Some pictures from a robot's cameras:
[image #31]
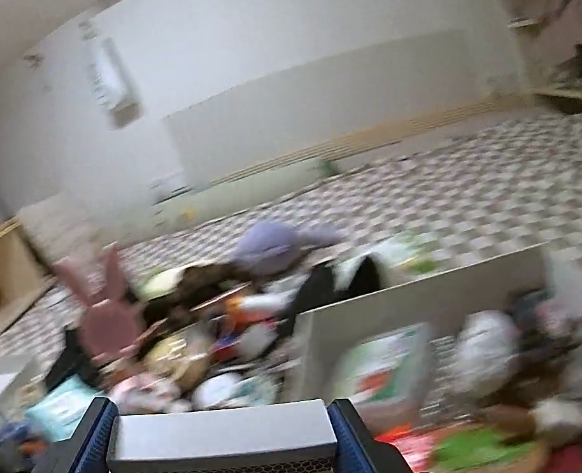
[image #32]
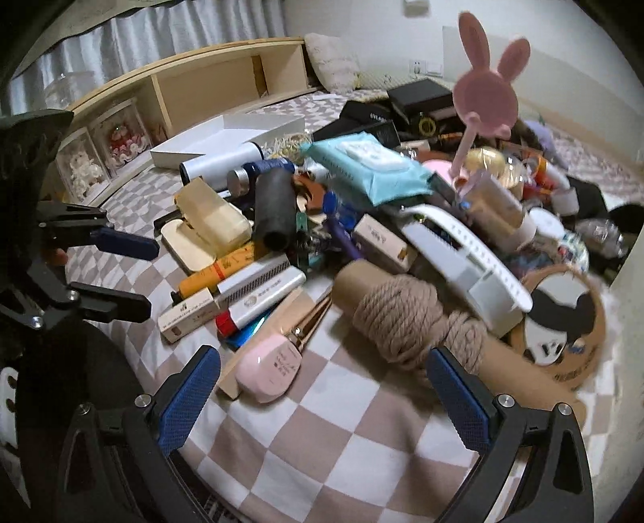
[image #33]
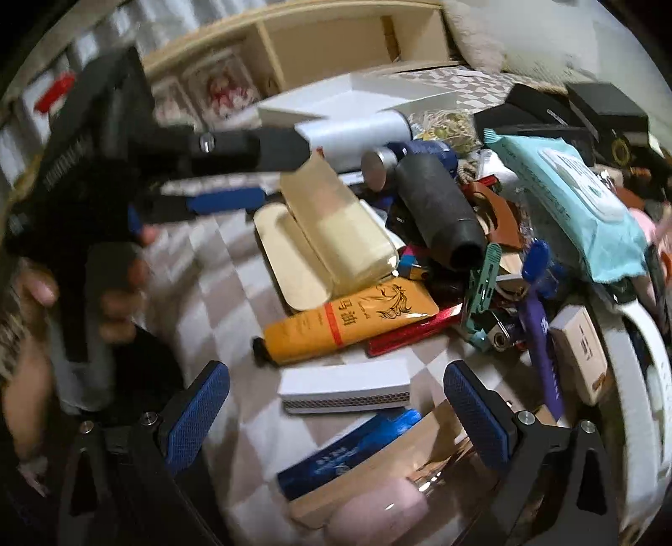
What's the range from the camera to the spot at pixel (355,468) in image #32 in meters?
0.11
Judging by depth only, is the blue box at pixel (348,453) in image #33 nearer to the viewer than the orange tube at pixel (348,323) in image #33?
Yes.
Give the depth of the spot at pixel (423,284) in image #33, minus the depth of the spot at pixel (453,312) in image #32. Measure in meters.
0.03
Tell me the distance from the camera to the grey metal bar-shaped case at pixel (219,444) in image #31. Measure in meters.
0.09
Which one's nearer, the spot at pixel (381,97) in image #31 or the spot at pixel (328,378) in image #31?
spot at pixel (328,378) in image #31
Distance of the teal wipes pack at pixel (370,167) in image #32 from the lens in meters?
0.22
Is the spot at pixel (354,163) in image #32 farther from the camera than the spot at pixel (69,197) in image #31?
No.
